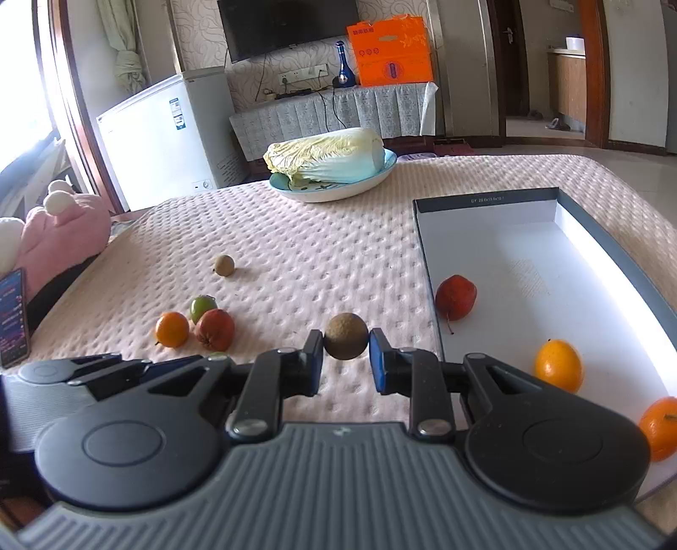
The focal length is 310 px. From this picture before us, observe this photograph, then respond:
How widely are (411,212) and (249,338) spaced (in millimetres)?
242

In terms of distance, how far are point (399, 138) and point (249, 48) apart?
4.016ft

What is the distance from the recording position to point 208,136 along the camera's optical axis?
164.9cm

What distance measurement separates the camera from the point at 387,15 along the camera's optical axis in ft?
5.11

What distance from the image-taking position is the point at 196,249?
1.329 feet

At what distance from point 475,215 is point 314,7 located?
6.566 ft

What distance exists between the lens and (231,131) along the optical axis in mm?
1897

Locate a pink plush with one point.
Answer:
[59,236]

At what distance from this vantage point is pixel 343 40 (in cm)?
166.8

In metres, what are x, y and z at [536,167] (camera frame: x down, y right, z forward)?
(-0.155, 0.324, 0.438)

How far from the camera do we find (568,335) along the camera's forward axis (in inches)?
7.14

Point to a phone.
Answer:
(12, 317)

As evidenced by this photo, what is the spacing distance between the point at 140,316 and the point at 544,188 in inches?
18.57

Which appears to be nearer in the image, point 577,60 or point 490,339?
point 490,339

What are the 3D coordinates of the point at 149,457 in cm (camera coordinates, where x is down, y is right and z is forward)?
(3.6, -3.5, 4.0)

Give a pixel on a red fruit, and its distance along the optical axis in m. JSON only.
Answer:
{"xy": [456, 296], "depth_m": 0.210}

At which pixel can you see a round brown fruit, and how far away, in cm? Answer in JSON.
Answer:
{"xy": [345, 336], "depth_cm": 13.5}

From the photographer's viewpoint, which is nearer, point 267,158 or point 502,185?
point 502,185

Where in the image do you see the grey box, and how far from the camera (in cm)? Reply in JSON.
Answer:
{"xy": [482, 196], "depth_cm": 29.9}

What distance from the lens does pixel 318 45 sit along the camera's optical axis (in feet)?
5.66

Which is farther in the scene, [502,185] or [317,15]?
[317,15]

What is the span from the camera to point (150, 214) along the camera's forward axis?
1.900ft
